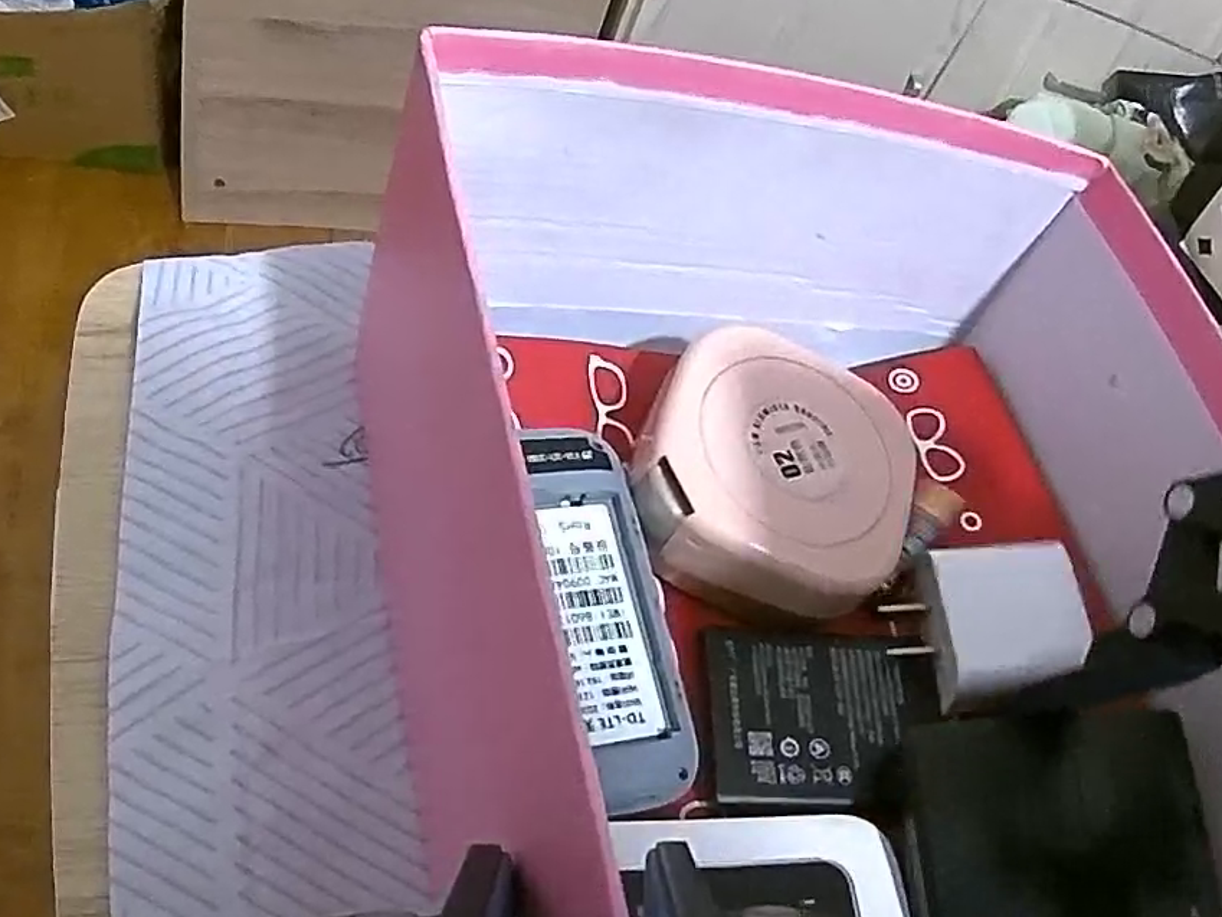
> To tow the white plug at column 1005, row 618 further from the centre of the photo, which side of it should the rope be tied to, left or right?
Right.
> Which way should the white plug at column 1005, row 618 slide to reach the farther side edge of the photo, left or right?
Left.
